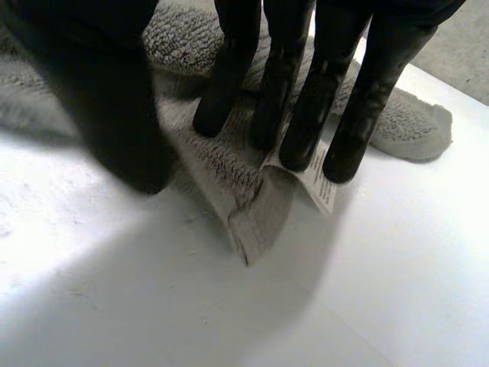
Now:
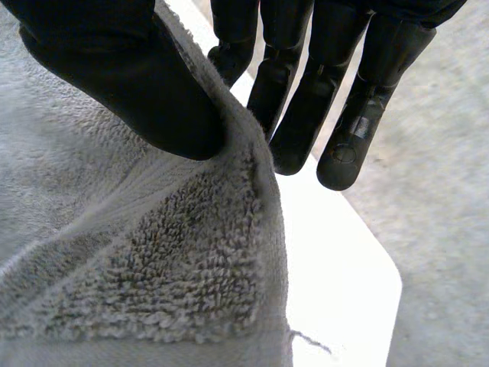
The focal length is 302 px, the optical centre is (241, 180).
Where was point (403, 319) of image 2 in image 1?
out of view
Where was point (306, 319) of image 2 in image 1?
out of view
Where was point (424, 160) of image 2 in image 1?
out of view
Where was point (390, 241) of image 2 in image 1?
out of view
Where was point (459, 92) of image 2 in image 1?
out of view
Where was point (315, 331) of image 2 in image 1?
out of view
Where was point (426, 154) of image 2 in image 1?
out of view
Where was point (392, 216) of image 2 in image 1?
out of view
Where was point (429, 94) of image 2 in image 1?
out of view
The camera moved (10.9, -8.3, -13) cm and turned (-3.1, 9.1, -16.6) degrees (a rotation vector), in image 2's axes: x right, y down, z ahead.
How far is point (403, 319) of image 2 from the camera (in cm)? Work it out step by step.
In image 1: out of view, so can't triangulate
Depth by eye ≈ 68.8 cm
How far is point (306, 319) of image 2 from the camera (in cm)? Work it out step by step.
In image 1: out of view, so can't triangulate
Depth by eye ≈ 45.6 cm
